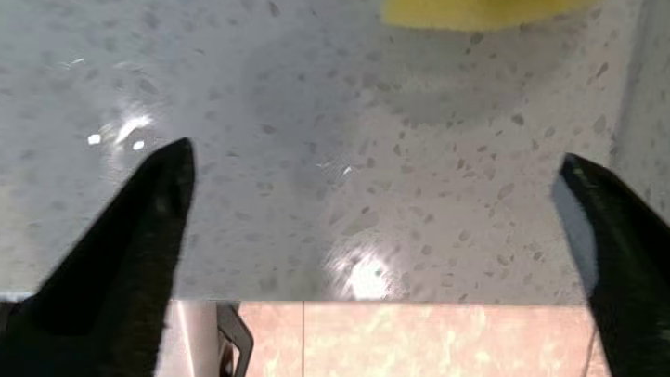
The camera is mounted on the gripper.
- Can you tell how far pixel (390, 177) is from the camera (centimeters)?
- Depth: 17.5 cm.
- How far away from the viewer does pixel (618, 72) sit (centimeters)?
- 16.4 cm from the camera.
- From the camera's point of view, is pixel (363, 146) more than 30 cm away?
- no
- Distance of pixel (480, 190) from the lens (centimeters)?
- Around 17.7 cm.
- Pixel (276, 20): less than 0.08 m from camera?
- no
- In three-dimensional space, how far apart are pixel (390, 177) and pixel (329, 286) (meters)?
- About 0.040 m apart.
